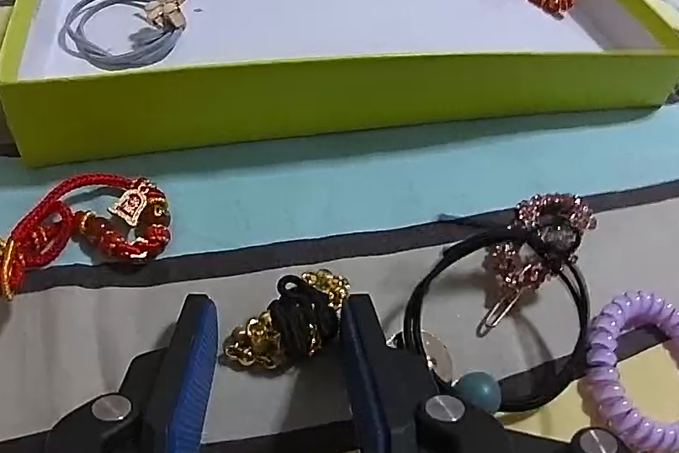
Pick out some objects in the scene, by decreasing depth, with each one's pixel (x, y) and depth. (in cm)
pink beaded hair clip: [560, 221]; 14.7 cm
black hair tie: [305, 319]; 12.1 cm
black hair tie: [519, 393]; 11.7 cm

